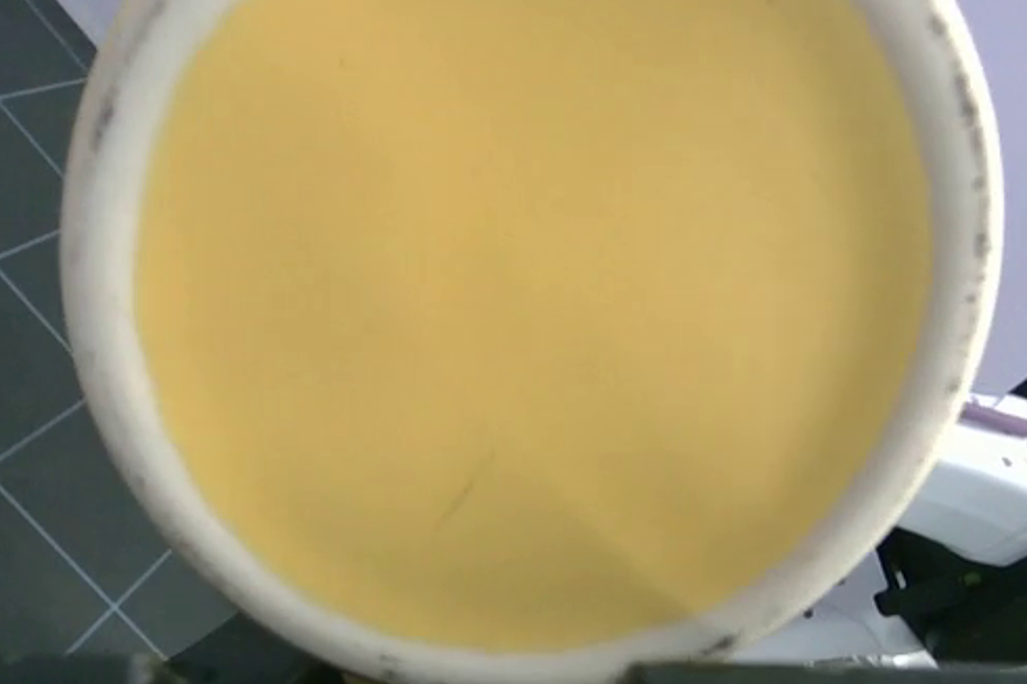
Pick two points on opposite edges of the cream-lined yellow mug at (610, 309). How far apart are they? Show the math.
True size ≈ 8.2 cm
Edges: (65, 309), (990, 309)
Size in the image = 990 - 65 = 925 px
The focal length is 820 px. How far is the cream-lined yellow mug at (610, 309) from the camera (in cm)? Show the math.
Depth = focal length × true size / size in the image = 820 × 8.2 / 925 = 7.3 cm
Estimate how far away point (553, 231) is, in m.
0.07
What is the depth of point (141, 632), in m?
0.49
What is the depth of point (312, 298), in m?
0.07
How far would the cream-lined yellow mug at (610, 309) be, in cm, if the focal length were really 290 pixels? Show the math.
Depth = focal length × true size / size in the image = 290 × 8.2 / 925 = 2.6 cm
